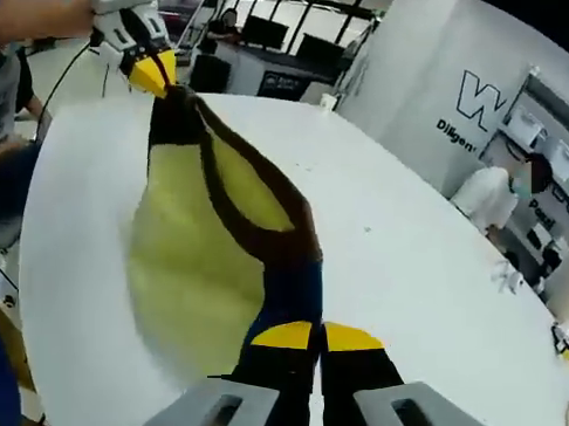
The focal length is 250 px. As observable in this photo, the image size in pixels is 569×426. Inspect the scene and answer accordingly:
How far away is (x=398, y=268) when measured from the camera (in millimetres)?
319

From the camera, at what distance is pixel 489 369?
15.1 centimetres

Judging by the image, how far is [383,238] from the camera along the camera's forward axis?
0.387 meters

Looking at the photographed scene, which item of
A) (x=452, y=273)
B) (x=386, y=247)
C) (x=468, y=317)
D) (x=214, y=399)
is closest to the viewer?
(x=214, y=399)

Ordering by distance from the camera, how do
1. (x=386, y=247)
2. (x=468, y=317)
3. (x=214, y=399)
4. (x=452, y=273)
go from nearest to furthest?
(x=214, y=399) → (x=468, y=317) → (x=452, y=273) → (x=386, y=247)

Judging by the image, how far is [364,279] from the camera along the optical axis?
0.316m

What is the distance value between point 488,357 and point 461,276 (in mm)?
134

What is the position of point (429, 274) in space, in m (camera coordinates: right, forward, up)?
(0.196, 0.291, -0.086)

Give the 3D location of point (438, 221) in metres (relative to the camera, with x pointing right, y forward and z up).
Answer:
(0.283, 0.396, -0.018)

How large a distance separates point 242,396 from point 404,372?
208 millimetres

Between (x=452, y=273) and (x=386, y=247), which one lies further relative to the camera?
(x=386, y=247)

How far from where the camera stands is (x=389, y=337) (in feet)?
0.744

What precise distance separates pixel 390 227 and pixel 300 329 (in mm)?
364

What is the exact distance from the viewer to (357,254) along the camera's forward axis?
36.5 centimetres

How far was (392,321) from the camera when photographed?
24.5 cm

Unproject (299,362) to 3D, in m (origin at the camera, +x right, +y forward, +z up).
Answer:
(0.004, 0.076, -0.052)

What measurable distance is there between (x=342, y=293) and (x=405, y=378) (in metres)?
0.143

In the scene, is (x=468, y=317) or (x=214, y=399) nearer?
(x=214, y=399)

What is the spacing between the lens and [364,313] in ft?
0.876

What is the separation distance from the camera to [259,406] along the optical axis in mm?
50

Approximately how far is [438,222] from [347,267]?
0.205m

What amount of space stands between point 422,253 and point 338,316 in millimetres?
169

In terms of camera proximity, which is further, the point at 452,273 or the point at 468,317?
the point at 452,273
